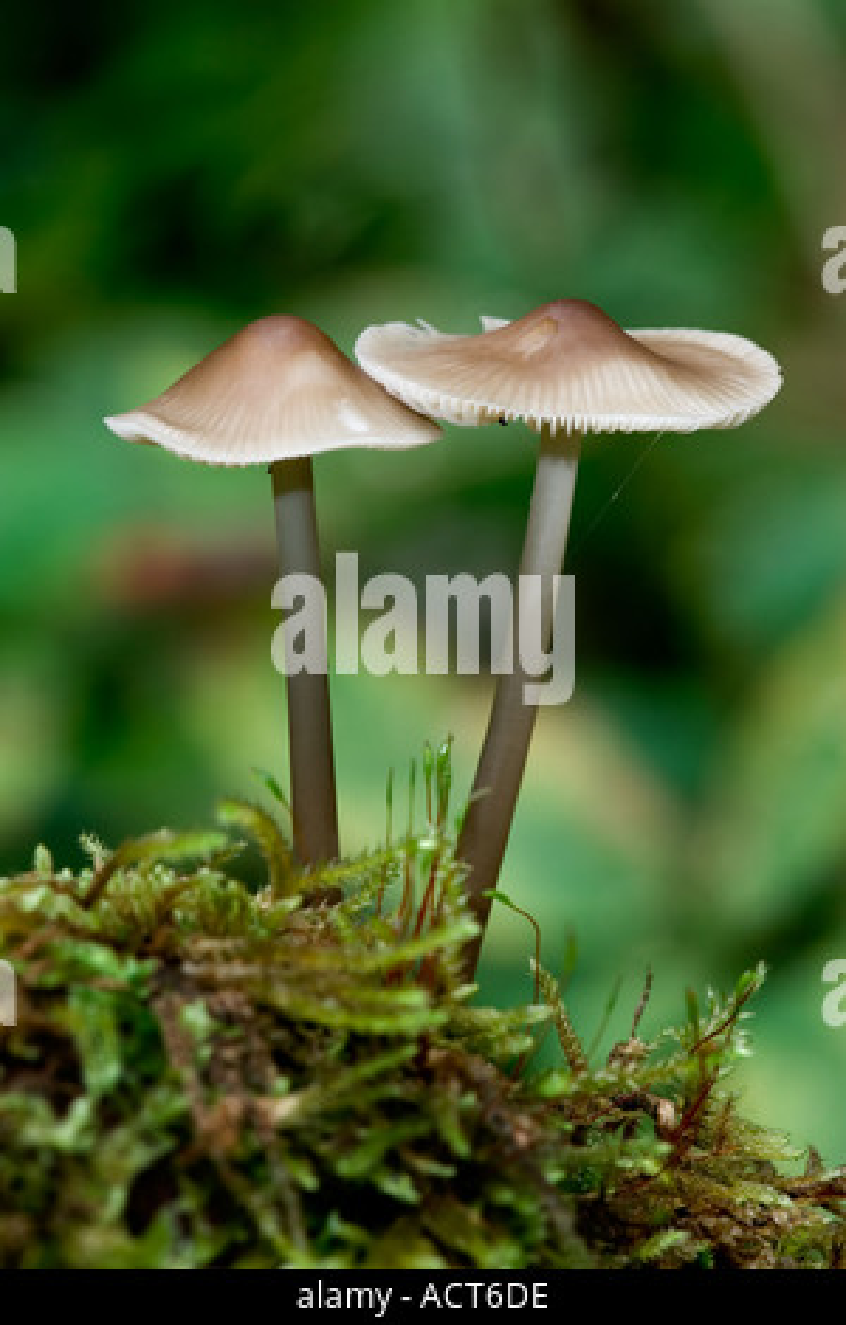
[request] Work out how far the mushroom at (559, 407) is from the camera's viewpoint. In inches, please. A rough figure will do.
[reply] Around 5 in.
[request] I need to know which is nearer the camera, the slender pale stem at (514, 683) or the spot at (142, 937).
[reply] The spot at (142, 937).
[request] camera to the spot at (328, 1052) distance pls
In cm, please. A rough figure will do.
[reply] Around 12 cm.
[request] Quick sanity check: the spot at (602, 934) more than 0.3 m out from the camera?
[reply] No.
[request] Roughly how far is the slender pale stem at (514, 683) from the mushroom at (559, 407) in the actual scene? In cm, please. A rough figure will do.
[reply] Around 2 cm.
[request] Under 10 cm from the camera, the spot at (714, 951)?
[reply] No.
